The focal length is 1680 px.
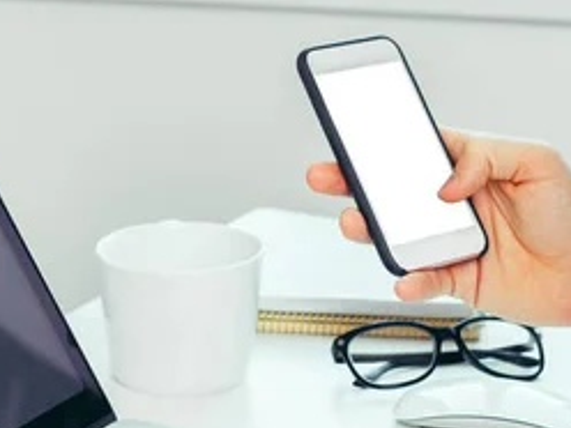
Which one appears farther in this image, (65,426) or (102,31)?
(102,31)

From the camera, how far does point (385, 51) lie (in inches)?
40.6

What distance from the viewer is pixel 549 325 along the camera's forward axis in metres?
1.06

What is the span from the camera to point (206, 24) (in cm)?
167

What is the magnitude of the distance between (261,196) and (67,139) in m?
0.21

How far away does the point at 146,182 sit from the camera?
1.74m

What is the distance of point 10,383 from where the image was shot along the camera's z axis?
89 centimetres

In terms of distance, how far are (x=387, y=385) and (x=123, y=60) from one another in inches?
28.7

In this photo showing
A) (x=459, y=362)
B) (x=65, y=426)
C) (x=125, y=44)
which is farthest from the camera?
(x=125, y=44)

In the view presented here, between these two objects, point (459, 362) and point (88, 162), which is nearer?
point (459, 362)

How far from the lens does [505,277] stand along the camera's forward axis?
1055 mm

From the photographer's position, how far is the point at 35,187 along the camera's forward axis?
1757mm

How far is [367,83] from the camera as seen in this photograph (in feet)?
3.31

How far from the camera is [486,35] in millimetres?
1622

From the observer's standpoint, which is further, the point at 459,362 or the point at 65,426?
the point at 459,362

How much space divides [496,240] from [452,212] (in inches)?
1.8

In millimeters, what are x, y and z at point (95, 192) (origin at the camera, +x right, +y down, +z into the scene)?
(-197, -23, 1747)

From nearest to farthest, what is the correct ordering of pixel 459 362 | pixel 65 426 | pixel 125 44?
pixel 65 426 → pixel 459 362 → pixel 125 44

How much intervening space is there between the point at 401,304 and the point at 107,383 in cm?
22

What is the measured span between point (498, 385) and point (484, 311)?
0.07 metres

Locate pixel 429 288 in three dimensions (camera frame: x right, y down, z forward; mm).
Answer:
(89, 46, 1040)

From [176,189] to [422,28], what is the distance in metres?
0.31

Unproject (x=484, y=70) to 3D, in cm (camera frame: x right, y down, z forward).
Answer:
(19, -14, 163)
